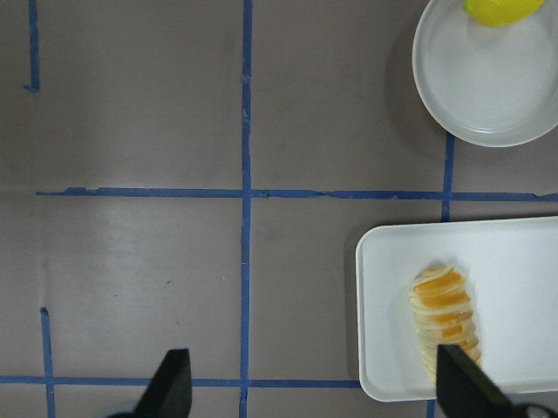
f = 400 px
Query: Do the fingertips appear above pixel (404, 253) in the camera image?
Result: No
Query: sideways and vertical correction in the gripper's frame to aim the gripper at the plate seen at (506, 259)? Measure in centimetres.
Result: Right 26.1 centimetres, then down 3.3 centimetres
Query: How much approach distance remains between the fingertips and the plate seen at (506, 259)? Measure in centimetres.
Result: Around 32.5 centimetres
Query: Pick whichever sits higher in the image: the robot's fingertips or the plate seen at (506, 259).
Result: The plate seen at (506, 259)
